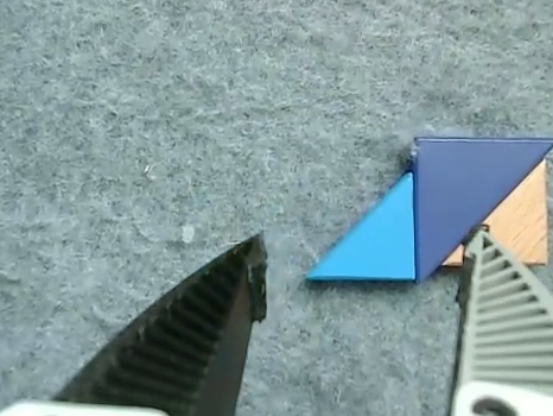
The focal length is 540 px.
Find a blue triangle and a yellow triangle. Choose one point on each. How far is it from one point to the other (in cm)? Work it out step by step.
Blue triangle: pixel (375, 251), depth ≈ 17.0 cm
Yellow triangle: pixel (517, 224), depth ≈ 17.3 cm
Difference across the image ≈ 4.7 cm
Depth difference = 17.3 - 17.0 = 0.3 cm
Straight-line distance = √(difference across the image² + depth difference²) = √(4.7² + 0.3²) = 4.7 cm
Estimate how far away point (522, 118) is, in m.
0.18
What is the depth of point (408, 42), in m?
0.19
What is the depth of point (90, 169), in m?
0.18
